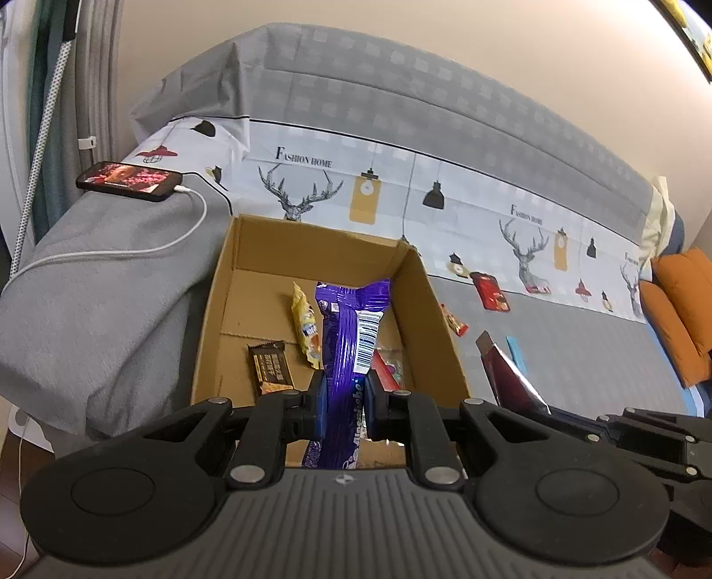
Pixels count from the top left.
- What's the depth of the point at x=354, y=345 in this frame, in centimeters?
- ~14.1 centimeters.
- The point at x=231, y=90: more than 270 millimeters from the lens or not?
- Yep.
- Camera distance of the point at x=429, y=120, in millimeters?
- ~687 millimeters.
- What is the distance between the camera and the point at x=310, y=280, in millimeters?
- ~544 millimeters.
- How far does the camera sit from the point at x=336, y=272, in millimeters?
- ~540 millimeters.
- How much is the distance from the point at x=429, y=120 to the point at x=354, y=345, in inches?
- ~28.6 inches.
